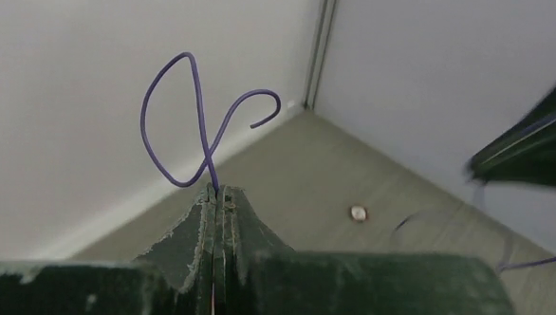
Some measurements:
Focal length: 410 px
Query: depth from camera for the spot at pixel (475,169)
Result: 277 mm.
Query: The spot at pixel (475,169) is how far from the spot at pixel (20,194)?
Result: 582 mm.
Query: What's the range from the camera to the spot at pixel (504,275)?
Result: 761 mm.
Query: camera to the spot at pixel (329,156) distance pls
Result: 927 mm.
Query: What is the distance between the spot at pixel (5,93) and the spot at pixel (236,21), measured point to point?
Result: 406 mm.
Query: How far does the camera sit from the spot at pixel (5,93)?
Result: 472 mm.
